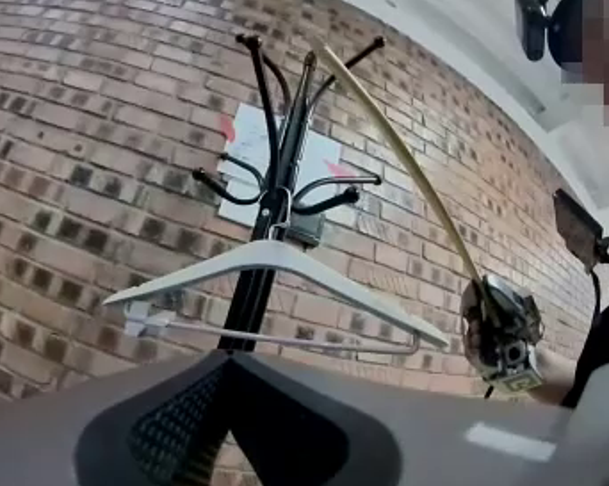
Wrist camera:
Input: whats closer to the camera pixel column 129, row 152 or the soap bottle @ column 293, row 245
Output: Not in this picture.
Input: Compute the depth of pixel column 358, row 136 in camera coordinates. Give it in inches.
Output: 30.7
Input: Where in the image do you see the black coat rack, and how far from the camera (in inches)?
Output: column 275, row 130, 14.6 inches
